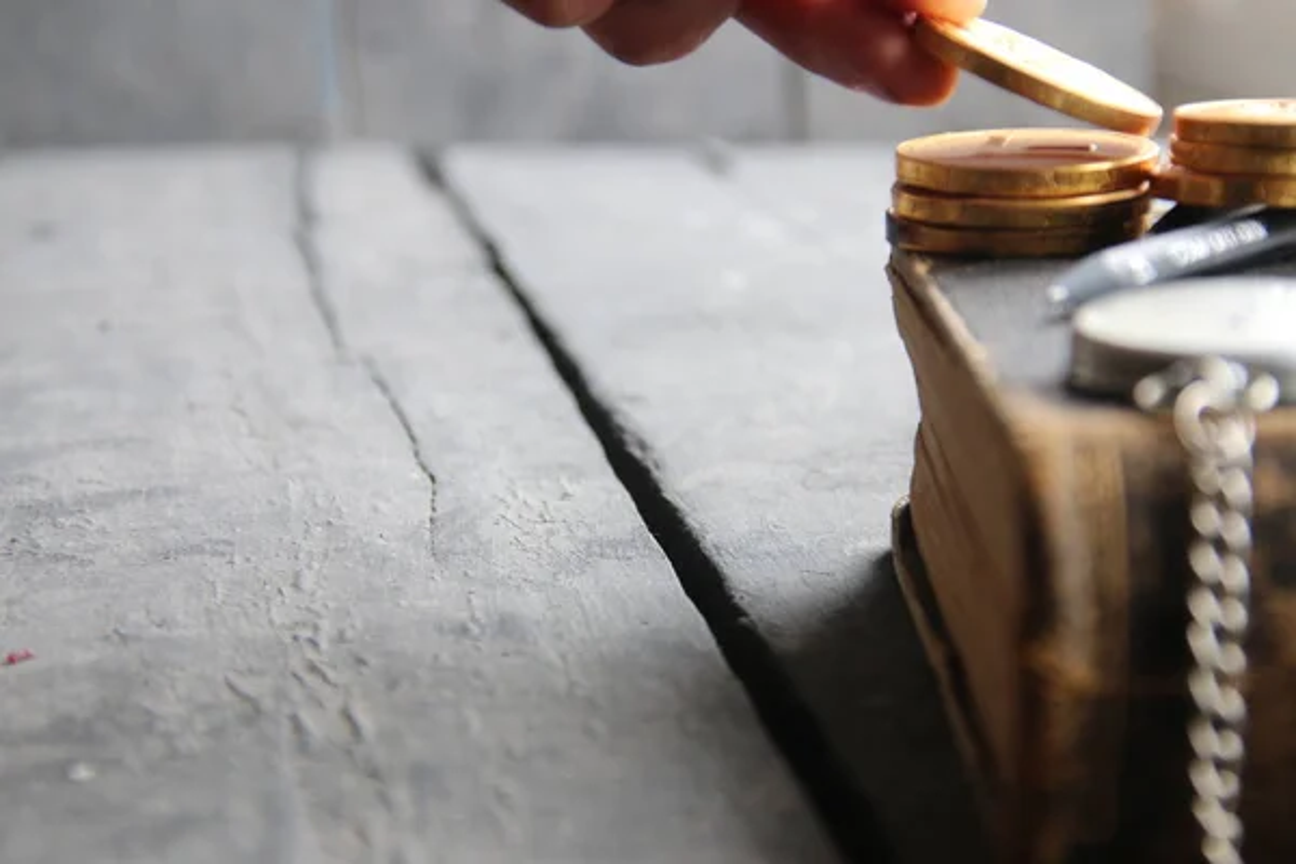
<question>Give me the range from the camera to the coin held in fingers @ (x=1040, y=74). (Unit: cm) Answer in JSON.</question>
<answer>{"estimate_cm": 36.3}</answer>
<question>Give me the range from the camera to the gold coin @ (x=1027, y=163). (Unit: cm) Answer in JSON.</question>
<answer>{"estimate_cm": 35.7}</answer>
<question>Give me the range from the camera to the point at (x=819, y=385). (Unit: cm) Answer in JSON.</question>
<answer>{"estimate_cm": 50.5}</answer>
